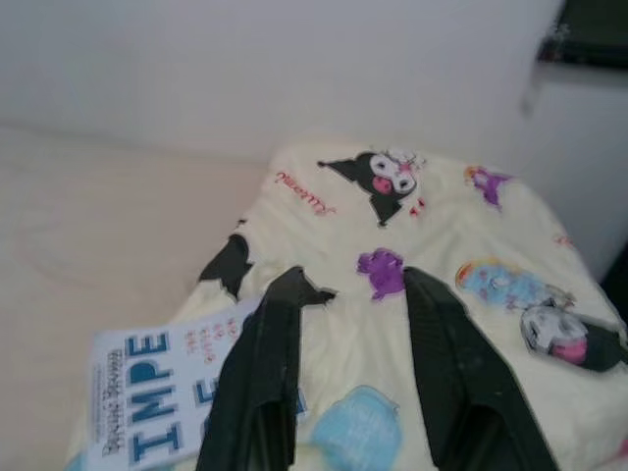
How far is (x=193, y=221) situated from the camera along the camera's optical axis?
2.669 ft

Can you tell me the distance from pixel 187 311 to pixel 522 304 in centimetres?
49.9

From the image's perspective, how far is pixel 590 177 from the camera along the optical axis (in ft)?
3.127

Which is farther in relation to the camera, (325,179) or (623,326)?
(325,179)

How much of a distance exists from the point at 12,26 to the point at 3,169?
13.55 inches

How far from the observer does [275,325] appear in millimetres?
81

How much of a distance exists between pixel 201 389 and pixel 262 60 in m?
0.746

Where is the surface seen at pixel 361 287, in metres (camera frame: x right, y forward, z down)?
(0.073, 0.620, 0.089)

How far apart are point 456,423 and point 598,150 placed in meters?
1.082

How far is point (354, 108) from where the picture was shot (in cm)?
94.1

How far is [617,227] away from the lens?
3.329ft

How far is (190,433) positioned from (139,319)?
273 mm

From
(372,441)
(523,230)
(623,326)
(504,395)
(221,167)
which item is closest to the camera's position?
(504,395)

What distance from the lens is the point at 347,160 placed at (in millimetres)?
891

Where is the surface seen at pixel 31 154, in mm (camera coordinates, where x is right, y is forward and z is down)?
(-710, 988, -192)

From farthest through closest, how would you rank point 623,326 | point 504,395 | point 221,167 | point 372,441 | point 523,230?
1. point 221,167
2. point 523,230
3. point 623,326
4. point 372,441
5. point 504,395

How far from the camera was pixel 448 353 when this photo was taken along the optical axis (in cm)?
7.5

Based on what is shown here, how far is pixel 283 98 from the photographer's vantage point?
0.949 metres

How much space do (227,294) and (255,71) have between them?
605 mm

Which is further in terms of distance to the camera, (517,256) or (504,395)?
(517,256)

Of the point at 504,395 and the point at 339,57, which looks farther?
the point at 339,57

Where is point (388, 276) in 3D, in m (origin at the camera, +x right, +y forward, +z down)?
(0.119, 0.644, 0.073)

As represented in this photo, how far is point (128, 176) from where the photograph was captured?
0.941 m
